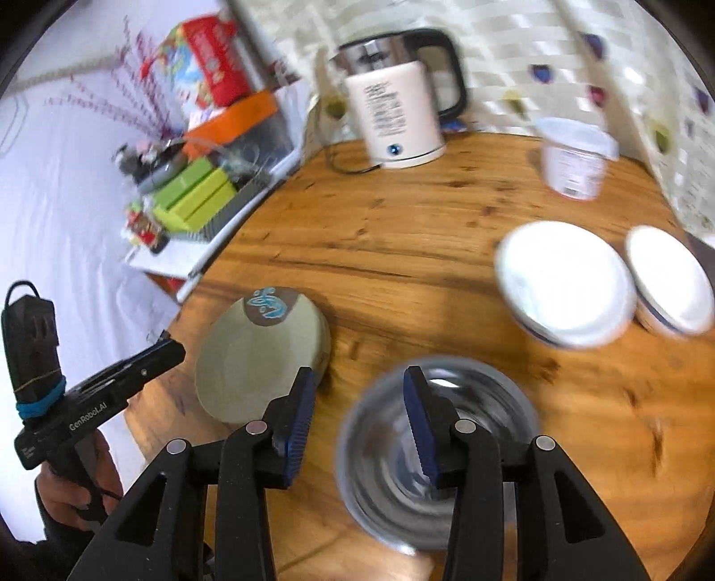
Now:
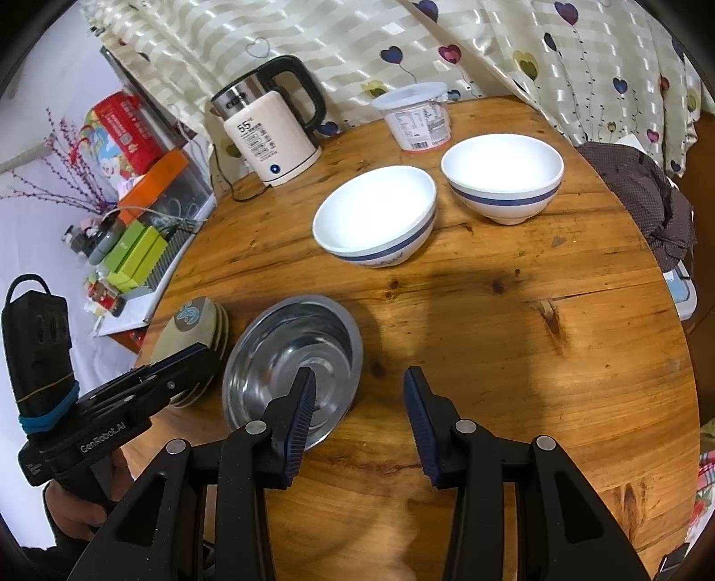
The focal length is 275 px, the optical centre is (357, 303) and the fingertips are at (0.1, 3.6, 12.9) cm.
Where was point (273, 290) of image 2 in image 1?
[396, 314]
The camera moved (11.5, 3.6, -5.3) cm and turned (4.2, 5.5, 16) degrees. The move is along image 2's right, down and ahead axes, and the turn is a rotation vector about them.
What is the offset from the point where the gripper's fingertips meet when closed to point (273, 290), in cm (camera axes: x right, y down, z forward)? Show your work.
In image 1: (396, 314)
Lens distortion: small
Without the rotation = (396, 314) rotated by (-4.2, -5.5, -16) degrees = (374, 326)
Parallax in x = 374 - 273 = 101 px
Pixels from centre = 374 - 357 = 17 px
Depth = (focal length * move right - pixels from centre * move ahead) / parallax = (275 * 11.5 - 17 * (-5.3)) / 101 = (3162.5 - (-90.1)) / 101 = 3252.6 / 101 = 32.2 cm
Right of the camera ≈ -10.2 cm
Down from the camera ≈ -1.5 cm
Offset = (right, down, depth) - fingertips = (-10.2, -1.5, 32.2) - (0.1, 3.6, 12.9) = (-10.3, -5.1, 19.3) cm
Between the fingers? no
